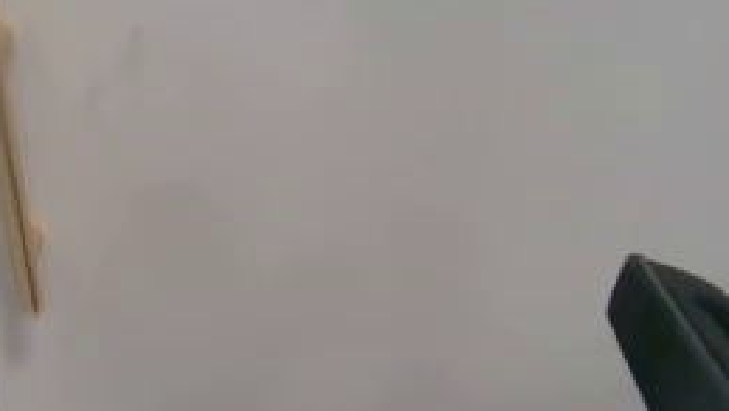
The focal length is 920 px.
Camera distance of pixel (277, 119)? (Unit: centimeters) 38.6 centimeters
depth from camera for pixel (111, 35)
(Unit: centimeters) 35.8 centimeters
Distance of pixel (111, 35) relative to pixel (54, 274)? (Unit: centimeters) 11.7 centimeters
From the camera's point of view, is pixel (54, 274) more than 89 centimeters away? No
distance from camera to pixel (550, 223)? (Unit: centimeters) 43.1 centimeters
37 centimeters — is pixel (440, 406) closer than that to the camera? No
